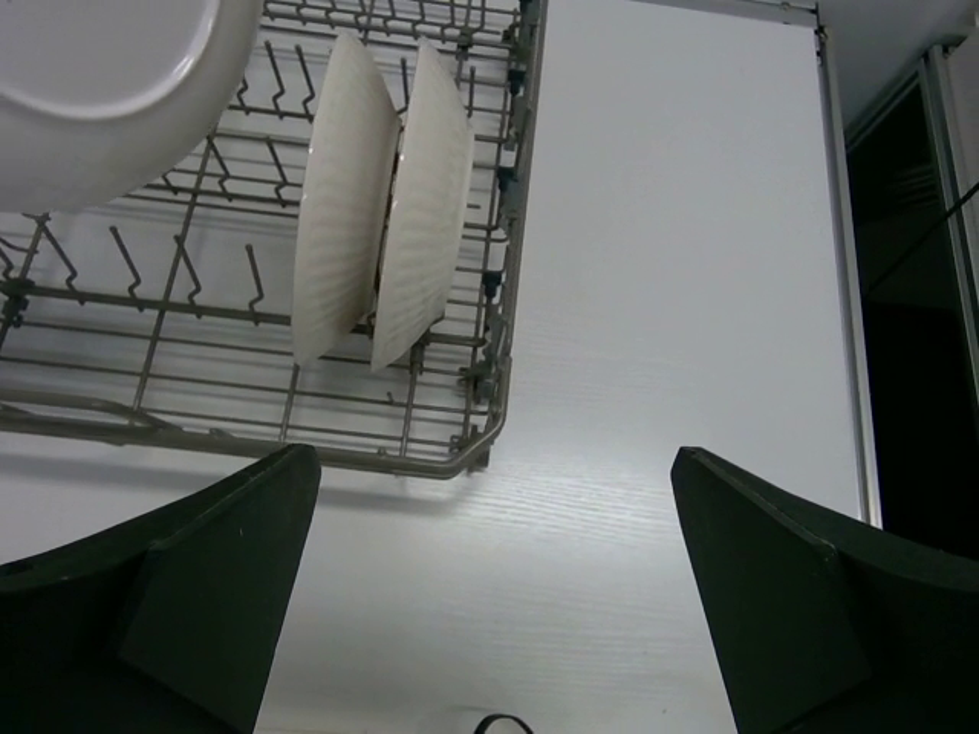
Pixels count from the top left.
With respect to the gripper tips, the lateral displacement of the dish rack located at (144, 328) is 10.7 in left.
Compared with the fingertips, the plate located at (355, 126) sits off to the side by 2.7 in left.
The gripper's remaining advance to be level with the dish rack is 10.0 in.
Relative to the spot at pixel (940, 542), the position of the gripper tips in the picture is higher.
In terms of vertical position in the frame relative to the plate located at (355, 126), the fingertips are further down.
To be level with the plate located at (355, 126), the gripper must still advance 8.3 in.
